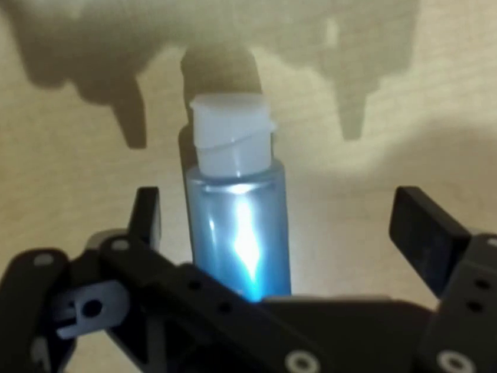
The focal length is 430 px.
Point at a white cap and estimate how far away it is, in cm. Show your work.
Pixel: (233, 124)
Edges: (194, 138), (273, 130)
Span in pixels = √((273 - 194)² + (138 - 130)²) = 79 px
Real span ≈ 3.2 cm
Distance = focal length · real span / span in pixels = 430 · 3.2 / 79 = 17.4 cm
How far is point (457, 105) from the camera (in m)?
0.19
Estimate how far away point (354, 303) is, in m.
0.10
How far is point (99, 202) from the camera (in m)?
0.20
